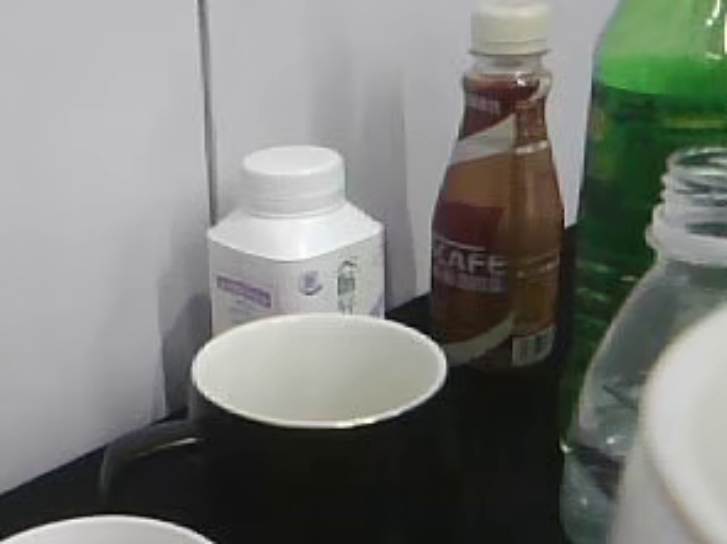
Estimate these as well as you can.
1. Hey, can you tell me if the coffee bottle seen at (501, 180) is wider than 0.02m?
yep
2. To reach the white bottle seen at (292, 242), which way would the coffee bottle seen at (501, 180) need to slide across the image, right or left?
left
